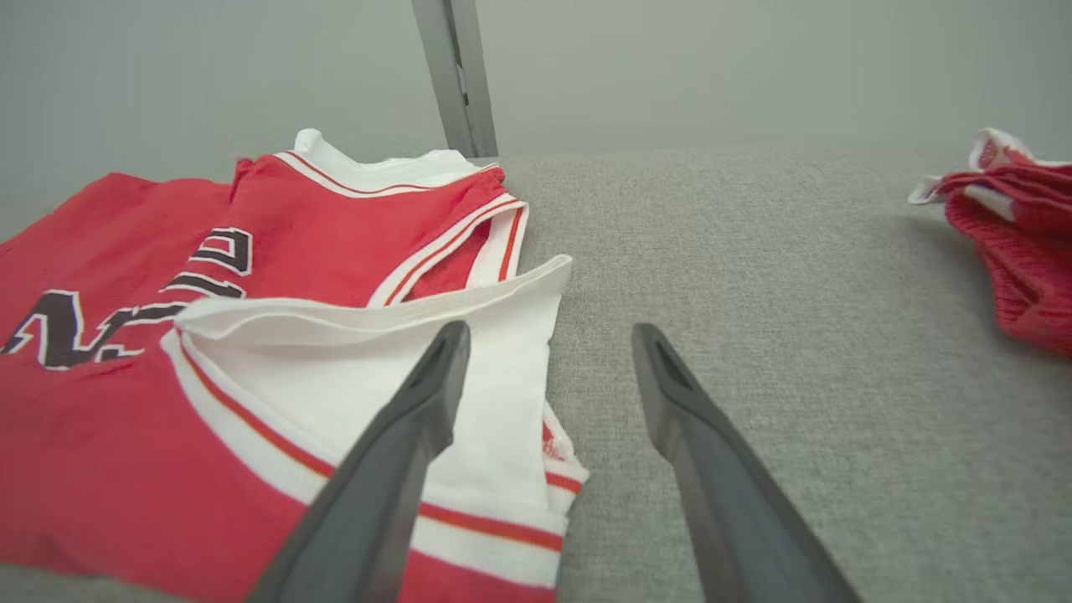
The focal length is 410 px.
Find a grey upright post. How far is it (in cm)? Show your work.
Location: (450, 76)
Endpoints: (431, 81), (485, 73)
Size in pixels = √((485 - 431)² + (81 - 73)²) = 55 px
Actual size ≈ 7.8 cm
Distance = focal length · actual size / size in pixels = 410 · 7.8 / 55 = 58.1 cm
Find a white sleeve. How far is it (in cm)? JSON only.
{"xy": [377, 368], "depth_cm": 14.9}
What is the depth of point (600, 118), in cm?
58.4
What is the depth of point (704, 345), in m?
0.162
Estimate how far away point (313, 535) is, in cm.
5.4
